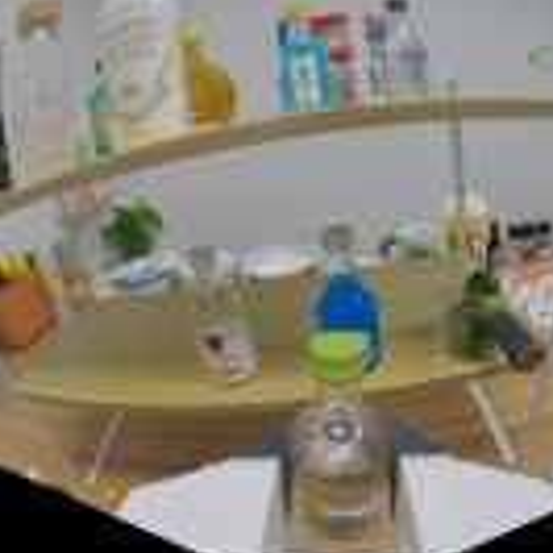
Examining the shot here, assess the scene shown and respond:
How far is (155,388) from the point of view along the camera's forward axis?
0.865ft

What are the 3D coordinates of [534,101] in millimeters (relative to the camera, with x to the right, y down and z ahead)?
(131, -90, 137)

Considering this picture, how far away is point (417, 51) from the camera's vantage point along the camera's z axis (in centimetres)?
22.9

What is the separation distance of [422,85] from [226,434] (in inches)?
16.62

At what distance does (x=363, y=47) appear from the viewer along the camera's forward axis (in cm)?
161.9

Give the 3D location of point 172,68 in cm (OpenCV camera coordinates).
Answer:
(-6.4, -11.6, 17.7)

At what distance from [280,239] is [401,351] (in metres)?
1.874

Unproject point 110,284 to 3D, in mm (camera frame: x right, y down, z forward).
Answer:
(-349, 23, 704)

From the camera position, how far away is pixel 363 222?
2013mm

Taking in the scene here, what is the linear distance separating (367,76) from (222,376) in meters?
1.896

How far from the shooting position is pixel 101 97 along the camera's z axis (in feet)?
0.916

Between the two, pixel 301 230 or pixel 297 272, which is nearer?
pixel 297 272

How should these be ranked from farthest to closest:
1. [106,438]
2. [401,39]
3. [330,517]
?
1. [106,438]
2. [401,39]
3. [330,517]

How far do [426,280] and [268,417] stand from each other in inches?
9.83

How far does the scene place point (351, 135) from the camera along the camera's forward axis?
1.823 m

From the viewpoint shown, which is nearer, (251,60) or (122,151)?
(122,151)

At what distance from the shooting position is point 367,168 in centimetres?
188.6

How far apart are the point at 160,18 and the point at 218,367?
0.225 meters

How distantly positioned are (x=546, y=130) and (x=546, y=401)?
7.024 ft

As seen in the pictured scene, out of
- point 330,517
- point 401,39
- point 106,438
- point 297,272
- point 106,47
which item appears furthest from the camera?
point 297,272

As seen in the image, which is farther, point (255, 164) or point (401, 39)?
point (255, 164)

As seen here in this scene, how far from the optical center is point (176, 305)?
1.284ft

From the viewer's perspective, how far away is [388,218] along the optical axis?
1987 millimetres
